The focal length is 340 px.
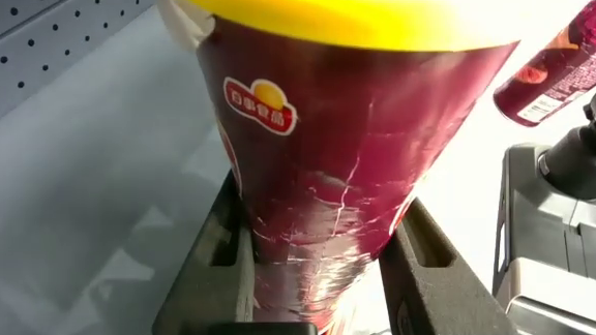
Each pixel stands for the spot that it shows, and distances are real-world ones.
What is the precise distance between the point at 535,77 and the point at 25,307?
476 mm

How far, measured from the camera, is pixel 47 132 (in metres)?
0.270

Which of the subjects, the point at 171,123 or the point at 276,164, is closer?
the point at 276,164

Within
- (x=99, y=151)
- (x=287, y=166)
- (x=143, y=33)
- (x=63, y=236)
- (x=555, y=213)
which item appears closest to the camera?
(x=287, y=166)

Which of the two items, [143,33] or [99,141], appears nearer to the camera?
[99,141]

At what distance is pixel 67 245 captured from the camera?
220 millimetres

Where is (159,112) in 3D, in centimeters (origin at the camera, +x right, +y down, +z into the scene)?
(-12.3, -4.9, 30.1)

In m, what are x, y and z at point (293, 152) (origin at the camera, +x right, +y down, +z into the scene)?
(-0.001, -0.003, 0.062)

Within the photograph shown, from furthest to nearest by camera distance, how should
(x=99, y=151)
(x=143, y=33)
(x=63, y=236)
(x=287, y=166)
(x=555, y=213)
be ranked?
1. (x=555, y=213)
2. (x=143, y=33)
3. (x=99, y=151)
4. (x=63, y=236)
5. (x=287, y=166)

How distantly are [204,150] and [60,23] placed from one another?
0.561 feet

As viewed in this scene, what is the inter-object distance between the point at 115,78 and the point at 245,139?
31.1cm

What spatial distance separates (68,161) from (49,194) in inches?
1.20

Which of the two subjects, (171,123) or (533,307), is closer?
(171,123)

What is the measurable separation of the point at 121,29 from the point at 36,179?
0.647 feet

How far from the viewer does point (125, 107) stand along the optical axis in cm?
29.9

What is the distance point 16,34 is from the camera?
0.261 m

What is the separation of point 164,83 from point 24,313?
214mm

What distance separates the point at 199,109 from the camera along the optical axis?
12.15 inches

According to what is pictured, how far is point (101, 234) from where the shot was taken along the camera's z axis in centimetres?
22.7

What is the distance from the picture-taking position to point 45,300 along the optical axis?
20.0 cm

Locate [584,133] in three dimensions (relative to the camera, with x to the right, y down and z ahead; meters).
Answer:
(0.352, -0.041, 0.434)

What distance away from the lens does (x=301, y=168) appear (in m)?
0.064

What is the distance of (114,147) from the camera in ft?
0.890
